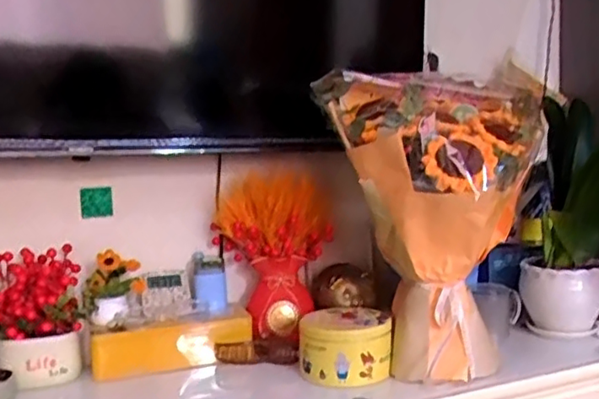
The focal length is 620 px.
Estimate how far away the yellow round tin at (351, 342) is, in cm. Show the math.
Edges: (299, 347), (391, 347)
True size ≈ 13.4 cm
Apparent size = 391 − 299 = 92 px
Distance from the camera = focal length × true size / apparent size = 620 × 13.4 / 92 = 90.3 cm
